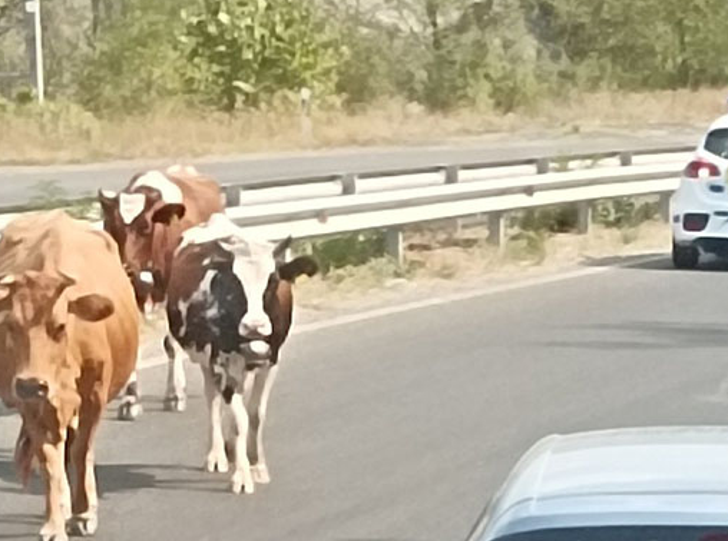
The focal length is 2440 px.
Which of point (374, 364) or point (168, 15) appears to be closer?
point (374, 364)

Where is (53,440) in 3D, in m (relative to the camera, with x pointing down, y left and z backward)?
(0.72, 1.31, -10.32)

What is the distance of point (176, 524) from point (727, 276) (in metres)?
11.7

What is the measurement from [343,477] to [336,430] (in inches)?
57.6

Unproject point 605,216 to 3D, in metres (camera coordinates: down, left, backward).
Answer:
(-0.62, -2.77, -28.03)

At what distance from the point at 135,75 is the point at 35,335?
4647cm

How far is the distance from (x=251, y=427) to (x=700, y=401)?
3.16m

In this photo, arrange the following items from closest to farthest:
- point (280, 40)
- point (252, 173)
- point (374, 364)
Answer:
point (374, 364) → point (252, 173) → point (280, 40)

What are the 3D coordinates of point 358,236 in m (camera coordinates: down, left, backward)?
(-0.32, 0.05, -22.89)

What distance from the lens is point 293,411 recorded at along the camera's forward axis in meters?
13.8

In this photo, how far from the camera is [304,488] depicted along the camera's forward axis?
37.3ft

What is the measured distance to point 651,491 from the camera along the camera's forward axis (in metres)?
4.32

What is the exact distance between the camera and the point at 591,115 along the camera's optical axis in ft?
202

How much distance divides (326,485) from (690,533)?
7.36 m

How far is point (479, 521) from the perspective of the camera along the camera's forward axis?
4.62m

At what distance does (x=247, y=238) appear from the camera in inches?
467

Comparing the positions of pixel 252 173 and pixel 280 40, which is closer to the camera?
pixel 252 173

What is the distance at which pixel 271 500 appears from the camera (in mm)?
11120

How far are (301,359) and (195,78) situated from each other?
40194 millimetres

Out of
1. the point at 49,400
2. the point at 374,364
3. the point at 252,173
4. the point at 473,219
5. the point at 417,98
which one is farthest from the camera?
the point at 417,98

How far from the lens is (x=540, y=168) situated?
2662 cm

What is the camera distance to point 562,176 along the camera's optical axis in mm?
25714

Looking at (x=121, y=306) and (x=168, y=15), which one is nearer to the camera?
(x=121, y=306)
